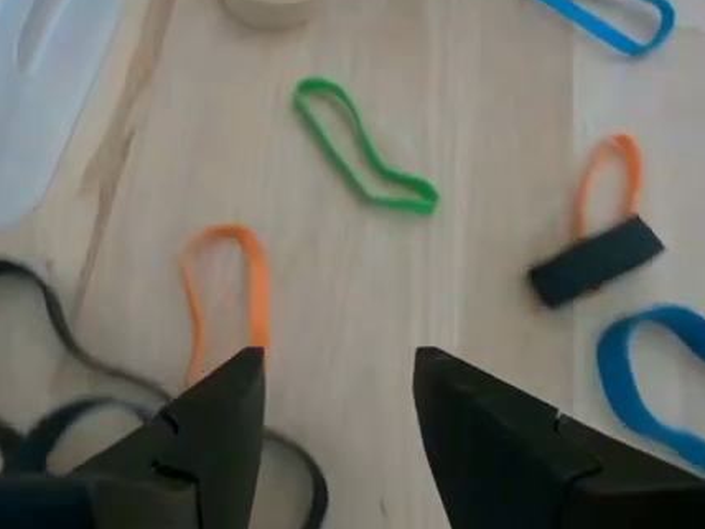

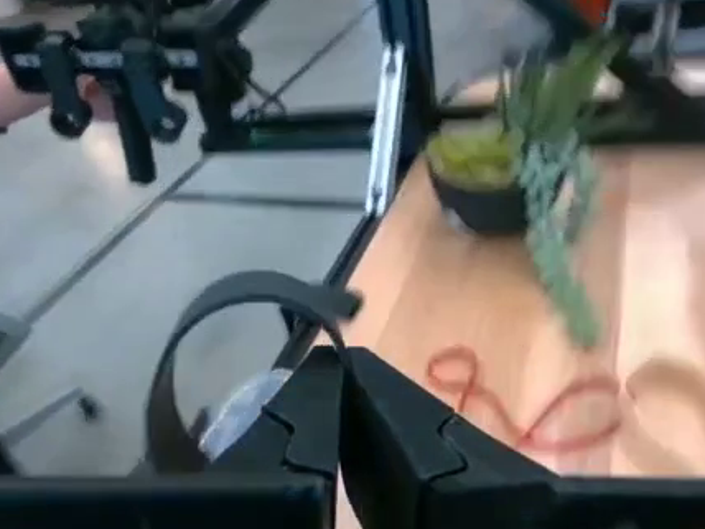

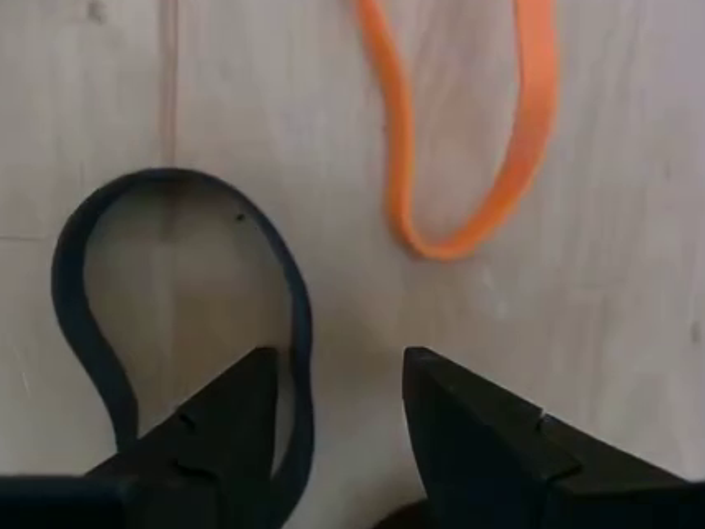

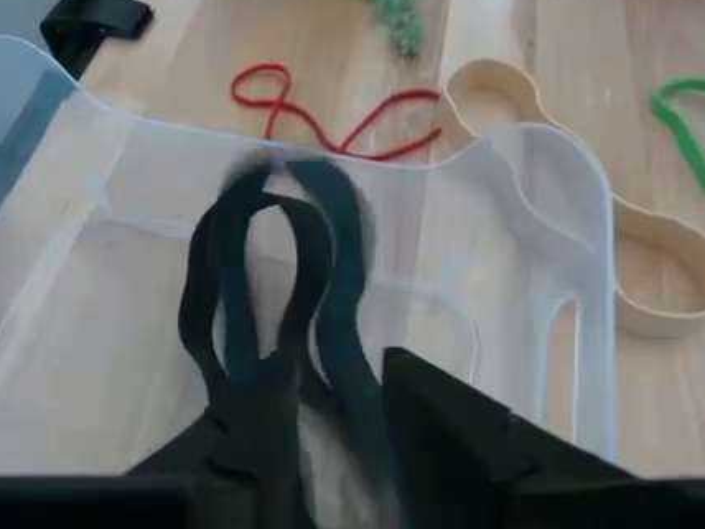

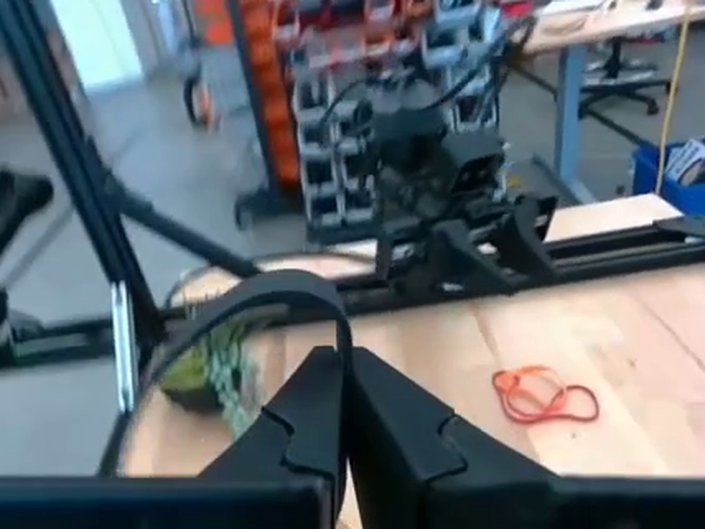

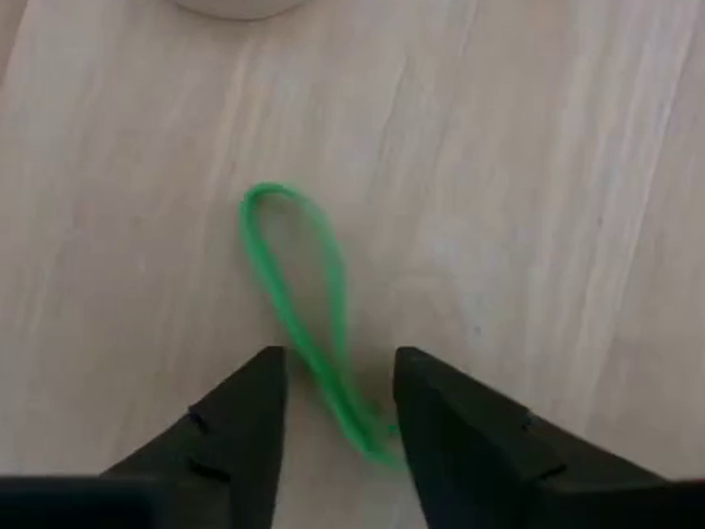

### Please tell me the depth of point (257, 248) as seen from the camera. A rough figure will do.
Close to 102 mm.

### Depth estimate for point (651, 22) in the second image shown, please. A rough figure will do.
Somewhere near 1743 mm.

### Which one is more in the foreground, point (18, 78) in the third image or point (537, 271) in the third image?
Looks like point (18, 78) in the third image.

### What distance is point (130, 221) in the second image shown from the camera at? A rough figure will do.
Looks like 2211 mm.

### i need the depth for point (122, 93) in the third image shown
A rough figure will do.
I'd say 92 mm.

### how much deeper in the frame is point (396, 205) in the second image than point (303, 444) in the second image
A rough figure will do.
Around 419 mm, I think.

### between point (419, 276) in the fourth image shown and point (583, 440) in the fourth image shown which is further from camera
That would be point (419, 276) in the fourth image shown.

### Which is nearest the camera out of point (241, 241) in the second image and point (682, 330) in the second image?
Point (682, 330) in the second image, by the look of it.

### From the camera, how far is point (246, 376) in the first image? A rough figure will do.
The camera is 87 mm from point (246, 376) in the first image.

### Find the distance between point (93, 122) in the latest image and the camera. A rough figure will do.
That's 99 mm.

